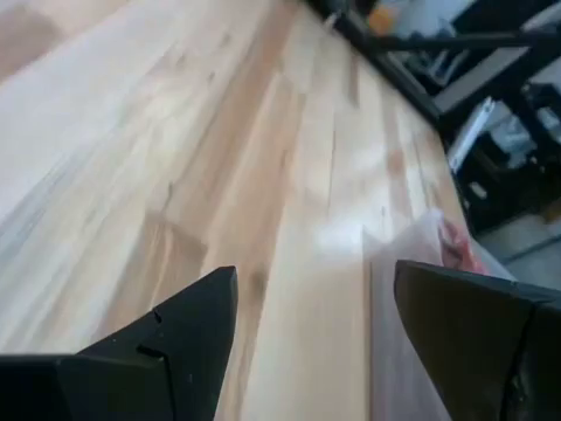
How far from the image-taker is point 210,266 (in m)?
0.22

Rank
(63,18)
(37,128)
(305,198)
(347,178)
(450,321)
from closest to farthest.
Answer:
1. (450,321)
2. (37,128)
3. (63,18)
4. (305,198)
5. (347,178)

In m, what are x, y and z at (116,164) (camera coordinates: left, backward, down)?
(0.094, -0.215, -0.026)

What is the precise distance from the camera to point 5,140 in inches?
7.00

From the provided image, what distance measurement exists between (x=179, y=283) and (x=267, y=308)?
0.06 m

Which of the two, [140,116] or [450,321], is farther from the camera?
[140,116]

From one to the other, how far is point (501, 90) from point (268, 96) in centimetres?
55.7

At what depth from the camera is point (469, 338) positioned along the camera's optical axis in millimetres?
70

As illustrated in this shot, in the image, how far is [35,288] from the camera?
152 millimetres

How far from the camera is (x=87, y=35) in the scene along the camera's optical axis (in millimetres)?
258

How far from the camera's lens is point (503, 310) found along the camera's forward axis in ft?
0.21

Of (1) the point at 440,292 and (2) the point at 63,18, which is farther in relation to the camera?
(2) the point at 63,18

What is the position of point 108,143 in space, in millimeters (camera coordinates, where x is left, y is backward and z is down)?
(101, -220, -39)

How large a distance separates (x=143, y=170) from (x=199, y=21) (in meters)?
0.24

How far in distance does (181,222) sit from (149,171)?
0.04 meters

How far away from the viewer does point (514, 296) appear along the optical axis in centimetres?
6.2

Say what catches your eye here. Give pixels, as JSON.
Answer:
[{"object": "tray", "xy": [399, 340]}]

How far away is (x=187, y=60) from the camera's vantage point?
334 millimetres
